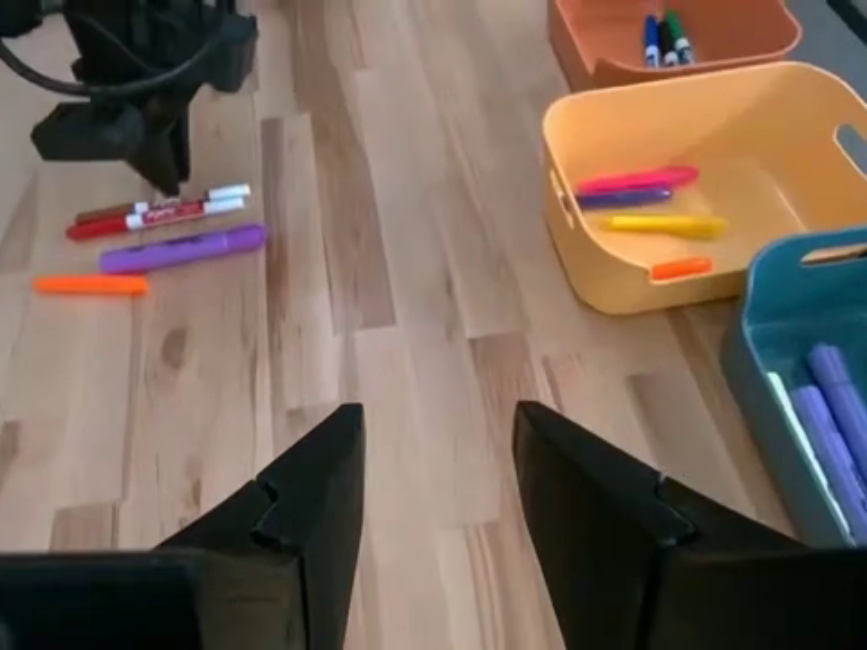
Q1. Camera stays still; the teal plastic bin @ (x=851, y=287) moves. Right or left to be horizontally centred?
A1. Left.

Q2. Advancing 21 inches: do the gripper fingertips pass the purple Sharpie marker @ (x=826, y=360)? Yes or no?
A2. Yes.

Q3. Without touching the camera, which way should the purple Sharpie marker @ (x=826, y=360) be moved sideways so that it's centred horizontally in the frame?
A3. Left.

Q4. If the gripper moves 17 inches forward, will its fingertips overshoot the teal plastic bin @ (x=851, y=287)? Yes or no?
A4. Yes.

